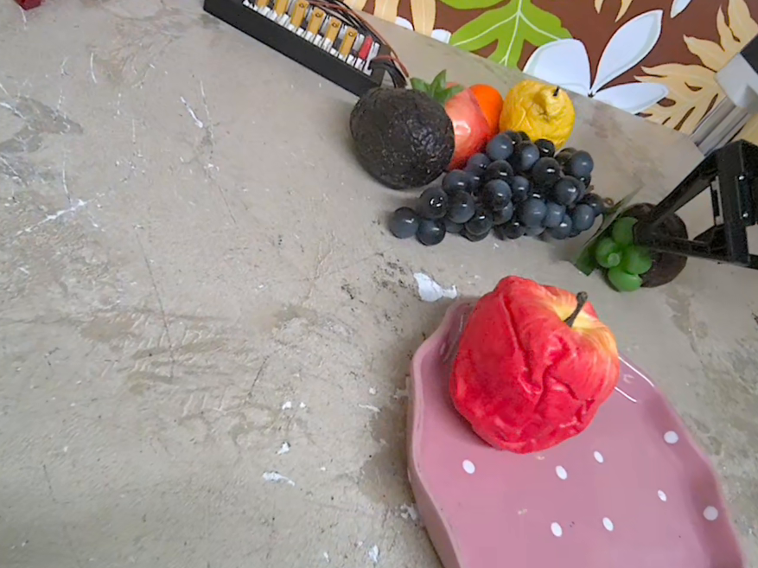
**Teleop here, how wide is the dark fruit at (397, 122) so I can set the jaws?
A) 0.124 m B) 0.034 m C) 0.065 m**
C)

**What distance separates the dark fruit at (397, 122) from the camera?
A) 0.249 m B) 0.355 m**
B)

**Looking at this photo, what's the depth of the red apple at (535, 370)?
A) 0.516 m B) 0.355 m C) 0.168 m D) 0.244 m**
D)

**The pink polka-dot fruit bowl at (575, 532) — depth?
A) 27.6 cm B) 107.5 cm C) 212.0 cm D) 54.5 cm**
A)

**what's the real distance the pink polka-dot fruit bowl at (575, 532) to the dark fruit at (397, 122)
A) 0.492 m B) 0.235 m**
B)

